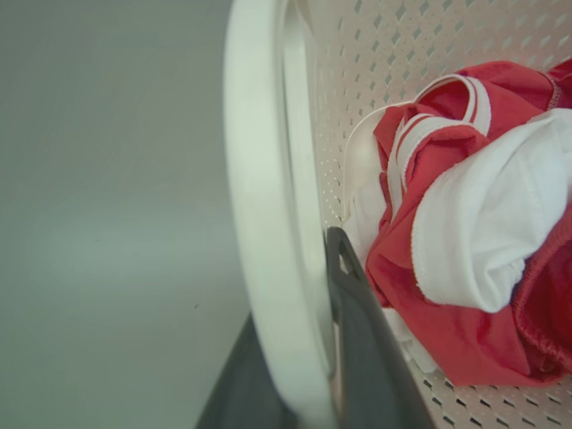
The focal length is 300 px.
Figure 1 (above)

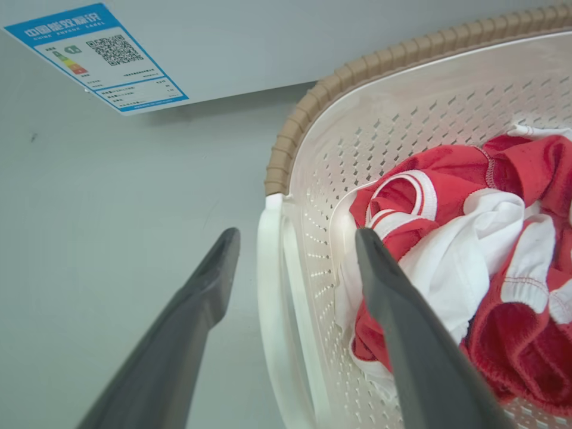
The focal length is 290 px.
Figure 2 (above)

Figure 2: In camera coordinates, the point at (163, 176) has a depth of 28.3 cm.
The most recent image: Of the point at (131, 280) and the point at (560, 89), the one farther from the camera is the point at (131, 280).
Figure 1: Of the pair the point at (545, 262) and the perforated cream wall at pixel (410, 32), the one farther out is the perforated cream wall at pixel (410, 32).
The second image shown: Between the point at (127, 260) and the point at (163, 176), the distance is 8.6 cm.
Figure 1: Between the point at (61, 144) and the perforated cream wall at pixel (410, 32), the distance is 37.5 cm.
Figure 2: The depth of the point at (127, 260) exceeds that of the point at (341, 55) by 4.1 cm.
